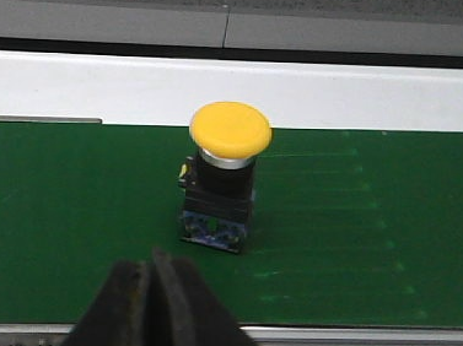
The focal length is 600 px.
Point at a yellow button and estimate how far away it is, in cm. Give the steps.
Position in the image: (229, 129)
Edge pixels: (190, 130), (270, 130)
Size in the image = 270 - 190 = 80 px
Physical size ≈ 3.7 cm
Distance = focal length · physical size / size in the image = 600 · 3.7 / 80 = 27.8 cm
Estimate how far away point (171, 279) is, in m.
0.11
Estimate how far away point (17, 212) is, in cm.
33.9
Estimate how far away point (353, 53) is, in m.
0.58
